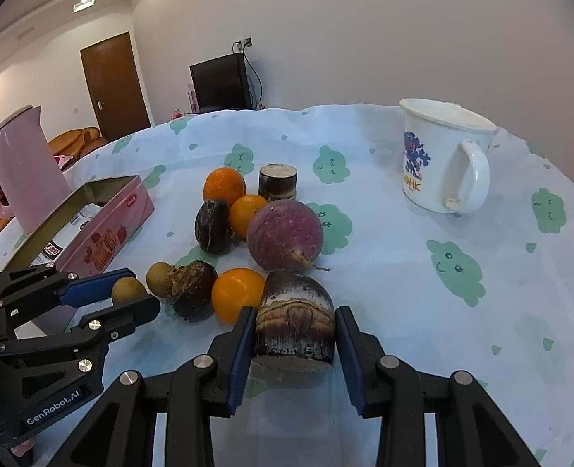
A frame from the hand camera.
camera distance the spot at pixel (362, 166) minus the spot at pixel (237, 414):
18.6 cm
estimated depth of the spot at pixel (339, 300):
15.8 cm
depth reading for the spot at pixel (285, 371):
12.4 cm
